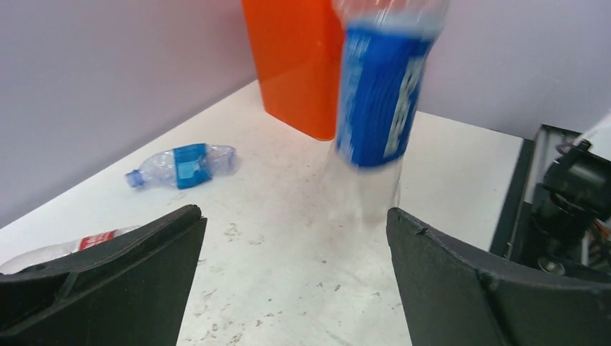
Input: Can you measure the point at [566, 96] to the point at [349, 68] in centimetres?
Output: That's roughly 68.3 centimeters.
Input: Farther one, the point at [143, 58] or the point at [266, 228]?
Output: The point at [143, 58] is farther.
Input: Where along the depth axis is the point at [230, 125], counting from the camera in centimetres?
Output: It's about 75.0 centimeters away.
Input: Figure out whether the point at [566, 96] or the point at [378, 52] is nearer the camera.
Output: That's the point at [378, 52].
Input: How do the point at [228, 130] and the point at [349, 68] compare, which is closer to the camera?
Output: the point at [349, 68]
